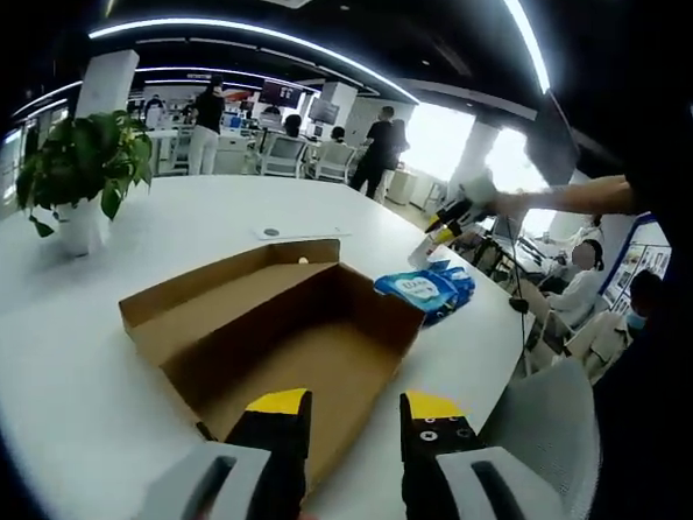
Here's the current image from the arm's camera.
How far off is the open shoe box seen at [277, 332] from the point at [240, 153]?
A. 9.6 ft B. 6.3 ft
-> A
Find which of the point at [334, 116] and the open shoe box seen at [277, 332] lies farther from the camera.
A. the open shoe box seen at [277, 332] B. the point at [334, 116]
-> B
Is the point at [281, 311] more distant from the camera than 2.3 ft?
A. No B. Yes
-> A
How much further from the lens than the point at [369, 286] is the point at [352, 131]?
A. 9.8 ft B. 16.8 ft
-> B
